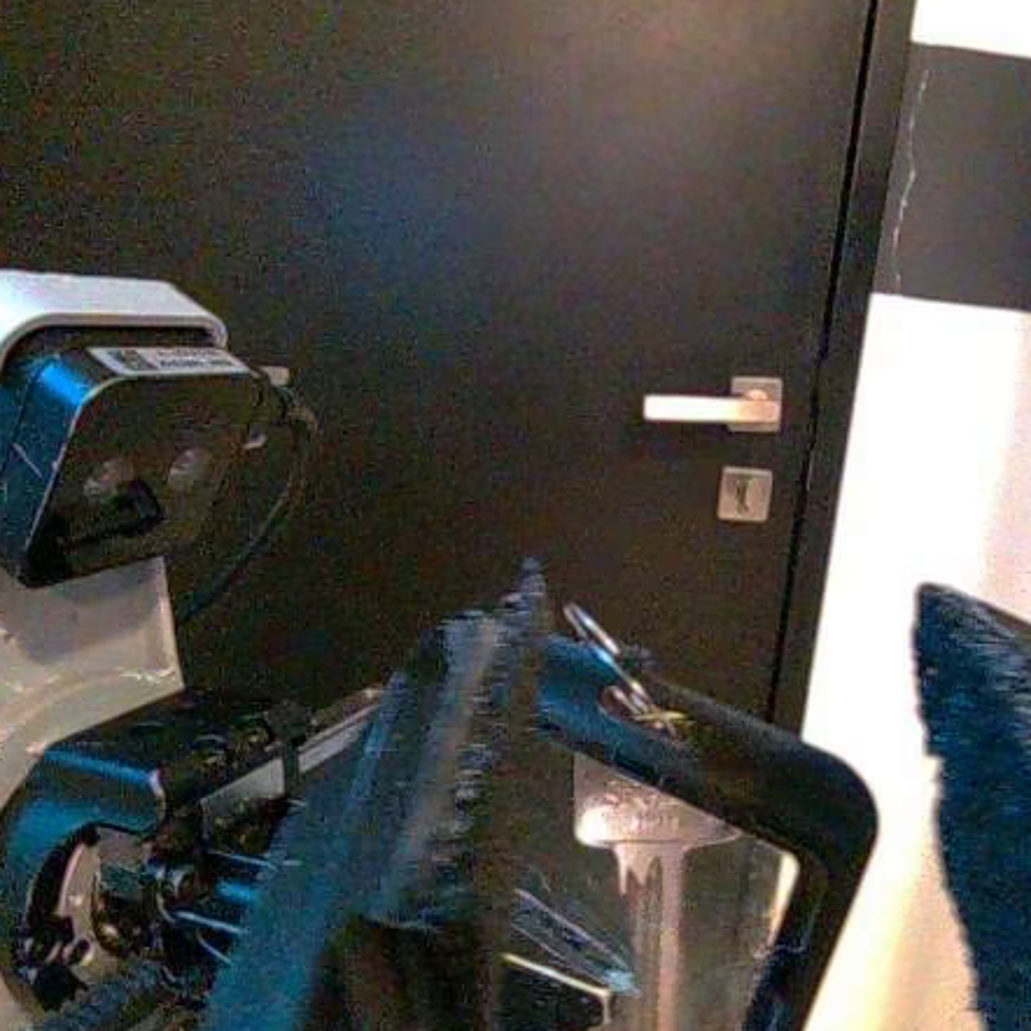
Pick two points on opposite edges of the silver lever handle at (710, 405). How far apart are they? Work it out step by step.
True size ≈ 12.8 cm
Edges: (644, 405), (780, 405)
Apparent size = 780 − 644 = 136 px
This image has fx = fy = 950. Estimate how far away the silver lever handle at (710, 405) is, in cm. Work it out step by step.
Depth = focal length × true size ÷ apparent size = 950 × 12.8 ÷ 136 = 89.4 cm
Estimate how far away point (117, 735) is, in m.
0.153
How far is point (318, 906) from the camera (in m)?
0.070
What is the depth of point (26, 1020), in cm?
16.1
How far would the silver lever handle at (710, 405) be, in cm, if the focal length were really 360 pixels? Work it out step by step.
Depth = focal length × true size ÷ apparent size = 360 × 12.8 ÷ 136 = 33.9 cm
